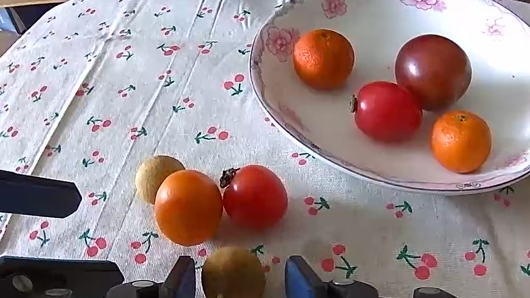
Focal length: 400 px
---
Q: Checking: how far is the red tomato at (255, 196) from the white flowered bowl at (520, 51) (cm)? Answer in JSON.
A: {"result_cm": 18.4}
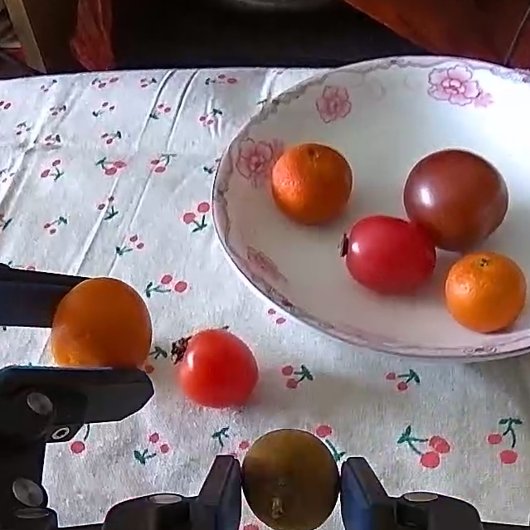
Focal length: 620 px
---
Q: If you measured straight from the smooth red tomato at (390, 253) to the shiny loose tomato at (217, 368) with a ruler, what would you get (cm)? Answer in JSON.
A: {"result_cm": 7.5}
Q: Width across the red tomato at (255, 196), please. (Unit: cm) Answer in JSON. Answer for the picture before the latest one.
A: {"result_cm": 2.8}
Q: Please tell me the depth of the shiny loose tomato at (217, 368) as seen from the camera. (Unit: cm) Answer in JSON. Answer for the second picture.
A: {"result_cm": 20.9}
